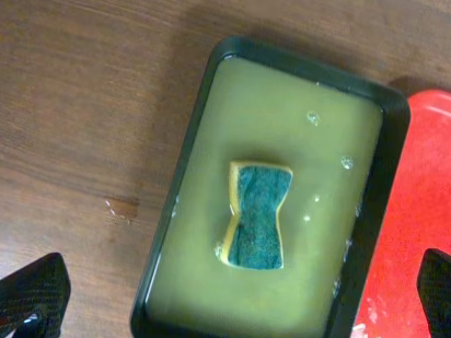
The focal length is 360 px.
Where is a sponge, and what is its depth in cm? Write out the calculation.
Position in the image: (258, 181)
Edges: (250, 268), (262, 163)
Span in the image = √((262 - 250)² + (268 - 163)²) = 106 px
True span ≈ 9.2 cm
Distance from the camera = focal length × true span / span in the image = 360 × 9.2 / 106 = 31.2 cm
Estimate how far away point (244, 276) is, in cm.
33.6
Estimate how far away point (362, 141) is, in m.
0.355
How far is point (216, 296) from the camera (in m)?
0.332
